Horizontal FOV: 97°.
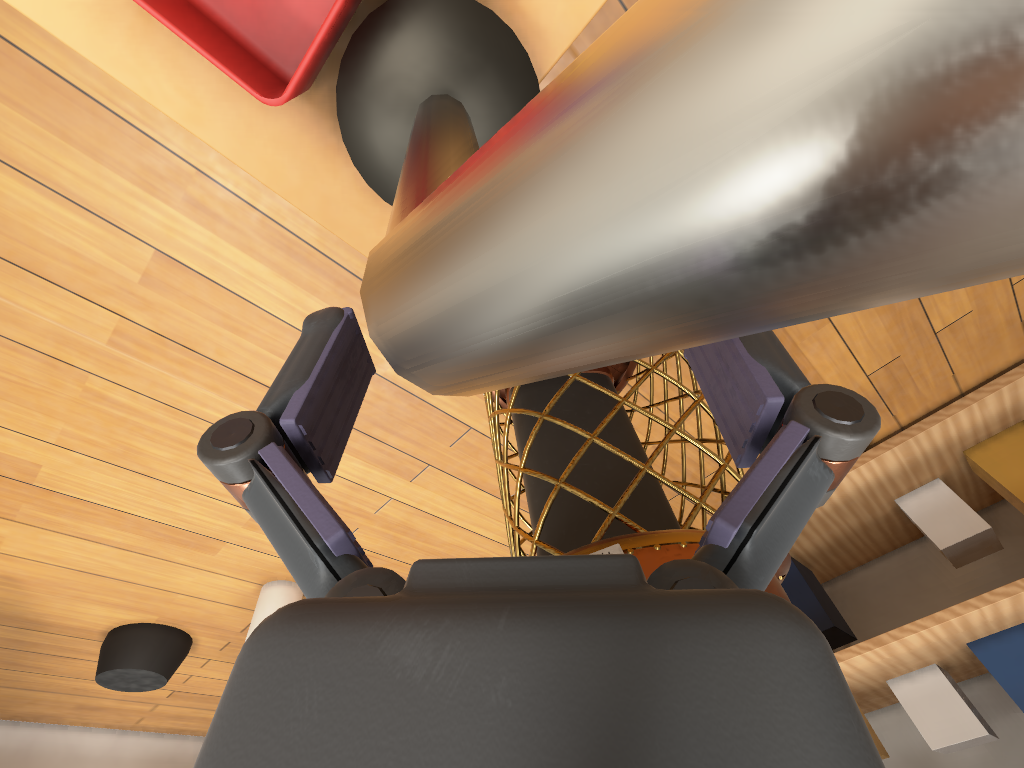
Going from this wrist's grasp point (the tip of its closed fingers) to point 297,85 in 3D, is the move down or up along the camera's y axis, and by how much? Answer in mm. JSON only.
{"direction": "up", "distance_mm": 118}

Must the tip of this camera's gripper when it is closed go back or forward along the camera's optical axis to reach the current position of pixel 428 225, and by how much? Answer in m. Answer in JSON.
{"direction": "back", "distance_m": 0.073}

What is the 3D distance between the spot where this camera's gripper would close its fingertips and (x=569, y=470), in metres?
0.54

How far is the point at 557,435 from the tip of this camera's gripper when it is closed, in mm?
901

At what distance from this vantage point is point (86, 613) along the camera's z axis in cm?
202.4

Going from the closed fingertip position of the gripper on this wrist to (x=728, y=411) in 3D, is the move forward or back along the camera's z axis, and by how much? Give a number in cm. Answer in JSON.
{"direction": "back", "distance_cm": 2.6}

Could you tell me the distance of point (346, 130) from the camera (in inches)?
9.49

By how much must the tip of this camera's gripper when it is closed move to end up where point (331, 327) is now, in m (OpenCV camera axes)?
(-0.052, 0.001, -0.014)

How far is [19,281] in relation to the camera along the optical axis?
110.2cm

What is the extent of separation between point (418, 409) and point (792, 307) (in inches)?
59.65

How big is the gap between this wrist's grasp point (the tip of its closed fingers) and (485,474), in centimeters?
167.3

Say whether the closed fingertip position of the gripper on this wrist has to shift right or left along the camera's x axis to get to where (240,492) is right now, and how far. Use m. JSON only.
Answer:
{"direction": "left", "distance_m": 0.062}

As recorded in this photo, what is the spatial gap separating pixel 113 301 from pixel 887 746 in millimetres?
3542

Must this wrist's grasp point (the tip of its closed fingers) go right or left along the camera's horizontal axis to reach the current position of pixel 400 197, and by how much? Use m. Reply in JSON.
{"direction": "left", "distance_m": 0.031}

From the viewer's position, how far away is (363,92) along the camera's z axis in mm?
226

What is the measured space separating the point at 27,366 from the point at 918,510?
3.33 m

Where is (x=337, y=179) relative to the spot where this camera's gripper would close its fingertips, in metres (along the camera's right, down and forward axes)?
(-0.109, -0.107, 0.138)

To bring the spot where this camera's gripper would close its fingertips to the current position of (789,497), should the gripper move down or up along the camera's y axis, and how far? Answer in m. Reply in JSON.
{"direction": "down", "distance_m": 0.037}

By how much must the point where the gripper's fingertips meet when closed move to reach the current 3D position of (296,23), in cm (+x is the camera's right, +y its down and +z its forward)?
(-11.0, -16.2, 8.9)

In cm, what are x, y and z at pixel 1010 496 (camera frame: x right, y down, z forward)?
(202.5, 45.7, 184.3)
